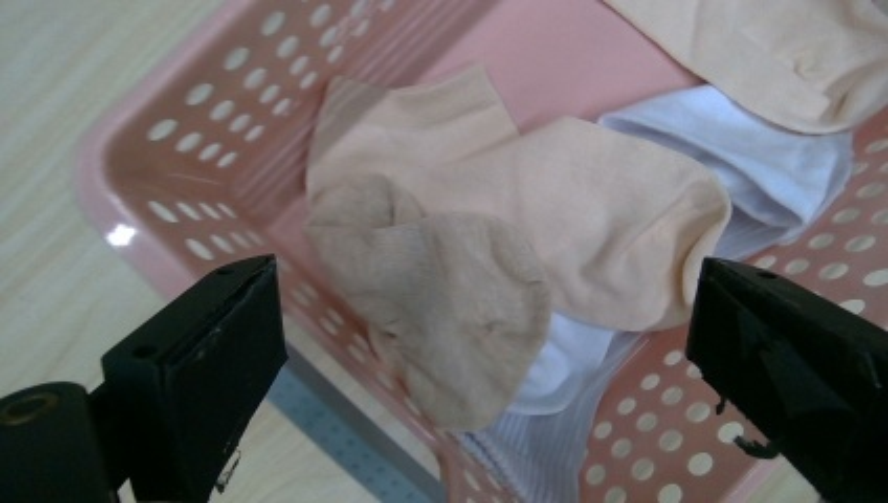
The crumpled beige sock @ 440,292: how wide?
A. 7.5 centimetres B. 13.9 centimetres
A
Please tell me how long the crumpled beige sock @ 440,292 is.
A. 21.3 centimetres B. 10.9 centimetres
B
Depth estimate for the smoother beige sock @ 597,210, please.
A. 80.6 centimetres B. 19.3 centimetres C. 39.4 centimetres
B
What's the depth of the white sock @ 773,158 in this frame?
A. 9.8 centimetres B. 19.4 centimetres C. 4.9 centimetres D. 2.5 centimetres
B
